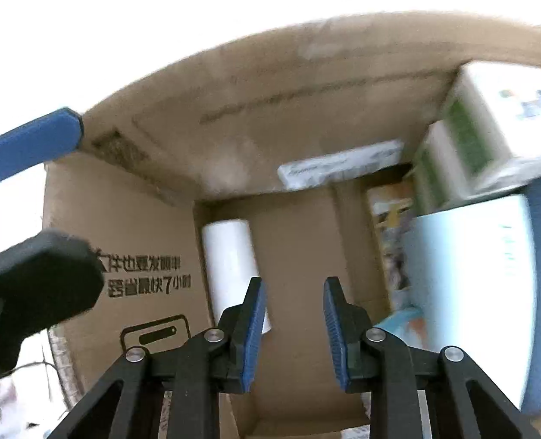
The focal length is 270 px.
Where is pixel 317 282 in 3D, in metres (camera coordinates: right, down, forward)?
(0.051, 0.070, 0.285)

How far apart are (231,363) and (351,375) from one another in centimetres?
3.5

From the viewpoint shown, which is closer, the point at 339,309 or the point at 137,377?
the point at 137,377

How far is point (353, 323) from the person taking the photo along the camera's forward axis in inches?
3.29

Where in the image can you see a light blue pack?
(477, 268)

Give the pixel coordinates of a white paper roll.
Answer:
(231, 264)

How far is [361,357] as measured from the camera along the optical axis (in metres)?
0.07

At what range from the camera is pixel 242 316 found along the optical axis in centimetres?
8.6

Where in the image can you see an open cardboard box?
(291, 105)

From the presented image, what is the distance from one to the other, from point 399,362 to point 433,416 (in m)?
0.02

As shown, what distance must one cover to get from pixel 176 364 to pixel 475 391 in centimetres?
8.7

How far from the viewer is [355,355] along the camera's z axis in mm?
71

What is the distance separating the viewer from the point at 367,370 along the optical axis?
0.07 m

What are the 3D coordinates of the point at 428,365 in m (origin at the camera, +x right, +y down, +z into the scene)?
(0.047, 0.045, 0.061)

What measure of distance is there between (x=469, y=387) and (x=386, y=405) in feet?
0.09

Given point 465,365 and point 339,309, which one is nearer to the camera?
point 465,365

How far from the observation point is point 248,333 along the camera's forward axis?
78 mm

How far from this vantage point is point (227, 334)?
0.263 feet

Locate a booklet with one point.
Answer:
(390, 233)

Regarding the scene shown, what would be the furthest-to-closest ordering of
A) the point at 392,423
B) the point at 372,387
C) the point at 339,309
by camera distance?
the point at 339,309 > the point at 372,387 > the point at 392,423

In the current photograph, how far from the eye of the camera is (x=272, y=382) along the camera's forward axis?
28.1 centimetres
